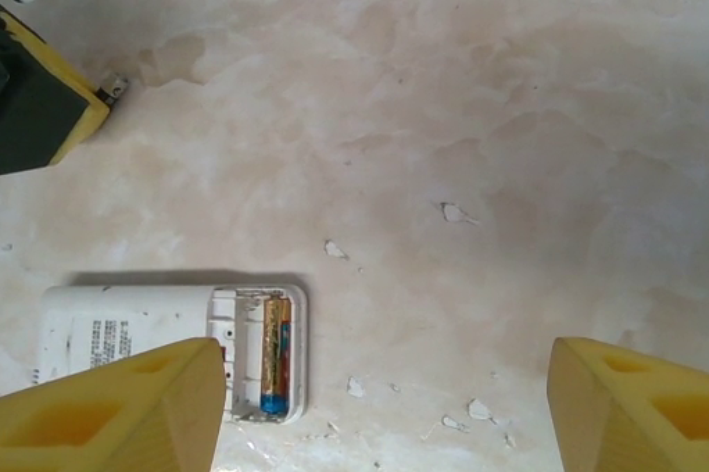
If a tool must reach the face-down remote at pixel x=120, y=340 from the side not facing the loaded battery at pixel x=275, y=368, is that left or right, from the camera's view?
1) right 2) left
2) left
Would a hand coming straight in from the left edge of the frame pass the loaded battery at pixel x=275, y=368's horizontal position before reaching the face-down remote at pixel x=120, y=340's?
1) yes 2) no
2) no
